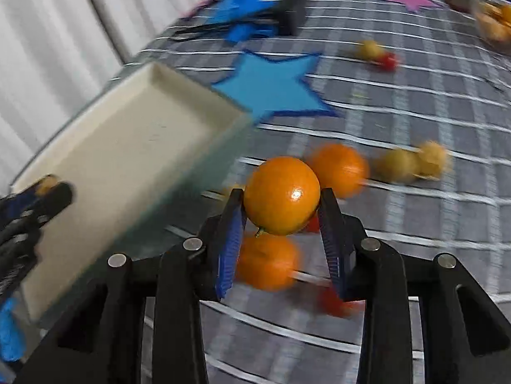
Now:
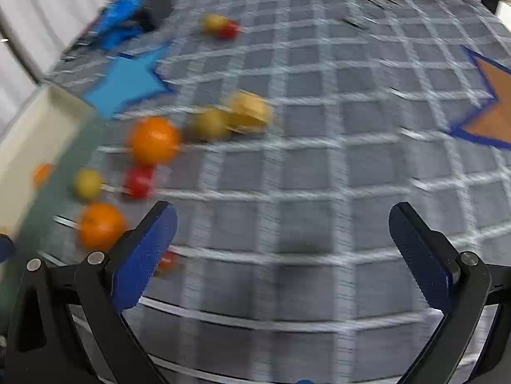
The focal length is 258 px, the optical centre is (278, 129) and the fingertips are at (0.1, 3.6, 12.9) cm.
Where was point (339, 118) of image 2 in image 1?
[494, 179]
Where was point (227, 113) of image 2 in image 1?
[417, 159]
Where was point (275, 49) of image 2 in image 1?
[435, 95]
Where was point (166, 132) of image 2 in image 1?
[362, 166]
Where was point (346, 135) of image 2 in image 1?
[499, 197]
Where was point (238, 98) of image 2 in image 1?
[428, 145]
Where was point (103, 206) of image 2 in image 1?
[278, 239]
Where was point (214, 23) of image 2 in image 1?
[371, 49]
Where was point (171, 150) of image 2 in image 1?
[361, 185]
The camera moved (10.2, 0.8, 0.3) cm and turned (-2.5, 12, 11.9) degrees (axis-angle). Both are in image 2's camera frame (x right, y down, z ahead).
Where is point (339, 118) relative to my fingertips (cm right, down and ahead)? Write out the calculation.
Match in image 1: (494, 179)
Lens distortion: too large to triangulate
Estimated depth ~ 18.4 cm
Right of the camera = (x - centre x) * depth / focal length = (339 - 278) * 18.4 / 258 = 4.4 cm
Down from the camera = (y - centre y) * depth / focal length = (118 - 129) * 18.4 / 258 = -0.8 cm
Offset = (right, down, depth) - fingertips = (4.4, -0.8, 18.4) - (0.1, 3.6, 12.9) = (4.3, -4.4, 5.5) cm
Would the fingertips close on that exact spot? no
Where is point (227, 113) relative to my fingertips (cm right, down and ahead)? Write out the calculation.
Match in image 1: (417, 159)
Lens distortion: too large to triangulate
Estimated depth ~ 18.0 cm
Right of the camera = (x - centre x) * depth / focal length = (227 - 278) * 18.0 / 258 = -3.6 cm
Down from the camera = (y - centre y) * depth / focal length = (113 - 129) * 18.0 / 258 = -1.1 cm
Offset = (right, down, depth) - fingertips = (-3.6, -1.1, 18.0) - (0.1, 3.6, 12.9) = (-3.7, -4.7, 5.1) cm
Would the fingertips close on that exact spot? no
